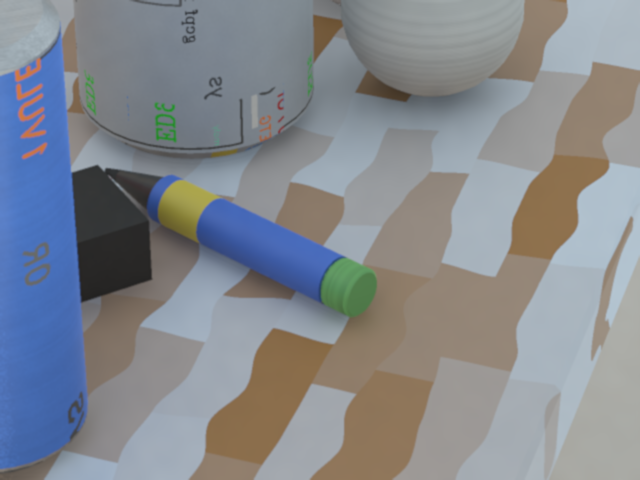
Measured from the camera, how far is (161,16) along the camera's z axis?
2.723 ft

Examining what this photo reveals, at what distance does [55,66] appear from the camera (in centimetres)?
67.8

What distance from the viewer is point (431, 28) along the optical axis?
85.8cm

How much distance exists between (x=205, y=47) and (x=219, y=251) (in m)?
0.068

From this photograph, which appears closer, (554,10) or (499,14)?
(499,14)

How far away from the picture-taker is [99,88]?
86.1 cm

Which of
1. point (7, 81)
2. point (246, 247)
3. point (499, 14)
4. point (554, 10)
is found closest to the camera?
point (7, 81)

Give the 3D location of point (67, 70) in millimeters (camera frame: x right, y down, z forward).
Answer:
(-87, -58, 913)

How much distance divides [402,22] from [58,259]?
197mm

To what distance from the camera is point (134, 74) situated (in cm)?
84.6

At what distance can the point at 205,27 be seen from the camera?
83.2cm

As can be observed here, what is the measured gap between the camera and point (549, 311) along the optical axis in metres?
0.796

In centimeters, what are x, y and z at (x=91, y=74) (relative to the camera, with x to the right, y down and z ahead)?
(-7.4, -5.4, 86.2)

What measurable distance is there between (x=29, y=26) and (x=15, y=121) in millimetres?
24

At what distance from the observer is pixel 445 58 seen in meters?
0.864

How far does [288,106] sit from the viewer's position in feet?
2.842

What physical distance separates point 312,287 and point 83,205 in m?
0.075

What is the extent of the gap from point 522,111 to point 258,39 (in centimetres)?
10.2

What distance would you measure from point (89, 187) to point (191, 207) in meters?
0.032

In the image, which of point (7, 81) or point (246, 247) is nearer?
point (7, 81)

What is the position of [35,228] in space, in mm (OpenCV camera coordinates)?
(-74, -3, 692)

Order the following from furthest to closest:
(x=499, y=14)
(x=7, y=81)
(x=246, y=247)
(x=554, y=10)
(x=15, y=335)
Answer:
(x=554, y=10), (x=499, y=14), (x=246, y=247), (x=15, y=335), (x=7, y=81)
